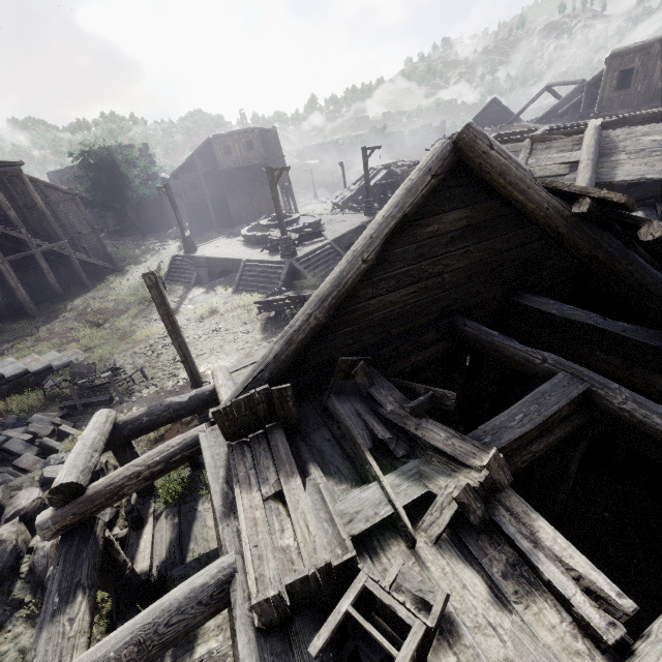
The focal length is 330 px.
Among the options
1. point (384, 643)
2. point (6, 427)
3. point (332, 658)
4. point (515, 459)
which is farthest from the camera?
point (6, 427)

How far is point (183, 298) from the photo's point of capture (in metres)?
20.8

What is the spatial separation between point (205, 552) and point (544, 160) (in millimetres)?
16557

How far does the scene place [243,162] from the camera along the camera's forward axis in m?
36.5

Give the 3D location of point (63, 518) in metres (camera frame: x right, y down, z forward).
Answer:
(-3.57, 2.51, 4.42)

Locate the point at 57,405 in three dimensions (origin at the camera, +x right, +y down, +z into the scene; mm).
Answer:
(-10274, 2816, 12430)

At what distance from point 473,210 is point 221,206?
42.2 metres

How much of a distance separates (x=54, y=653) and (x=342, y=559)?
3493 mm

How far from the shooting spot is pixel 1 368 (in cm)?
1412

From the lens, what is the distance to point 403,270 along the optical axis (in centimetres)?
561

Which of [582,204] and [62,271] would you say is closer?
[582,204]

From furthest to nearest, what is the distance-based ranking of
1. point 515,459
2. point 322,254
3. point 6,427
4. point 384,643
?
point 322,254 > point 6,427 > point 515,459 > point 384,643

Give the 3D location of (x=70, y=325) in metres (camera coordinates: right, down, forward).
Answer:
(-16.63, -0.36, 21.16)

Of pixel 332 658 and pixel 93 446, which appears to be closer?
pixel 332 658

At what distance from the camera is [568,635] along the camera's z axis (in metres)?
2.49

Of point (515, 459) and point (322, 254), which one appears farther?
point (322, 254)

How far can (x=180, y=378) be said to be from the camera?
500 inches

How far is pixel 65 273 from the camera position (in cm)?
2714

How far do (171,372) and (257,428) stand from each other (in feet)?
32.8

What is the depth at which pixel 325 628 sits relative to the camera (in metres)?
2.30

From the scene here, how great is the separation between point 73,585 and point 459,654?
14.7ft

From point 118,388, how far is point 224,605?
1179 centimetres

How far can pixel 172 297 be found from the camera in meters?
21.3
